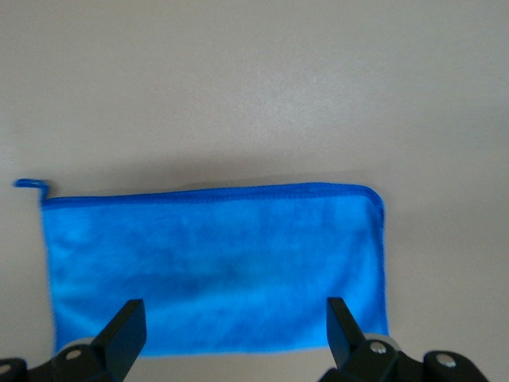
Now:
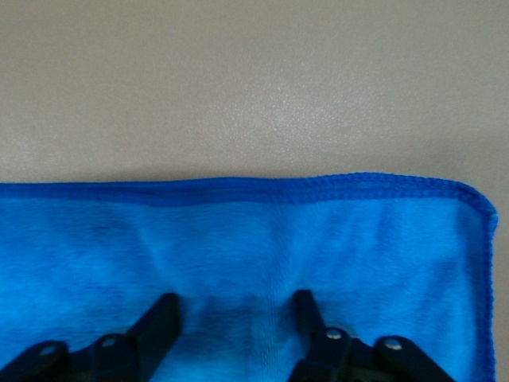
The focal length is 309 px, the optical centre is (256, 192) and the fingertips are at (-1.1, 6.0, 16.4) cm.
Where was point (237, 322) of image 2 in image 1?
[240, 266]
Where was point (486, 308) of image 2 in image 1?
[382, 255]
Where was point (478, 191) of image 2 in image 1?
[375, 191]
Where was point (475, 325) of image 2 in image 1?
[378, 264]
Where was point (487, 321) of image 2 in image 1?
[382, 262]
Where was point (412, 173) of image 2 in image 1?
[340, 181]
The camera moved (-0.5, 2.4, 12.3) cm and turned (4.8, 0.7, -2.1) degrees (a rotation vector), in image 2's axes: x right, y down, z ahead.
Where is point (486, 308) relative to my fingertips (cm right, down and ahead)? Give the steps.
Same point in image 1: (382, 255)
Lens distortion: small
Without the rotation = (382, 255) rotated by (-4.8, -0.7, 2.1) degrees = (377, 287)
Parallax in x = 377 − 486 = -109 px
Pixels from centre = 377 − 256 = 121 px
Depth = (focal length × move right − pixels from centre × move ahead) / parallax = (309 × (-0.5) − 121 × 12.3) / (-109) = (-154.5 − 1488.3) / (-109) = -1642.8 / (-109) = 15.1 cm
Right of the camera ≈ 11.4 cm
Down from the camera ≈ 5.7 cm
From the fingertips = (right, down, depth) − fingertips = (11.4, 5.7, 15.1) − (-1.1, 6.0, 16.4) = (12.5, -0.3, -1.3) cm
Between the fingers? no
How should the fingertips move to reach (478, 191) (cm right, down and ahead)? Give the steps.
Same point in image 1: (375, 191)
Lens distortion: small
Without the rotation = (375, 191) rotated by (-4.8, -0.7, 2.1) degrees = (371, 221)
Parallax in x = 371 − 478 = -107 px
Pixels from centre = 371 − 256 = 115 px
Depth = (focal length × move right − pixels from centre × move ahead) / parallax = (309 × (-0.5) − 115 × 12.3) / (-107) = (-154.5 − 1414.5) / (-107) = -1569 / (-107) = 14.7 cm
Right of the camera = (x − centre x) × depth / focal length = (478 − 256) × 14.7 / 309 = 10.6 cm
Down from the camera = (y − centre y) × depth / focal length = (191 − 192) × 14.7 / 309 = 0.0 cm
From the fingertips = (right, down, depth) − fingertips = (10.6, 0.0, 14.7) − (-1.1, 6.0, 16.4) = (11.7, -6.0, -1.7) cm
Between the fingers? no
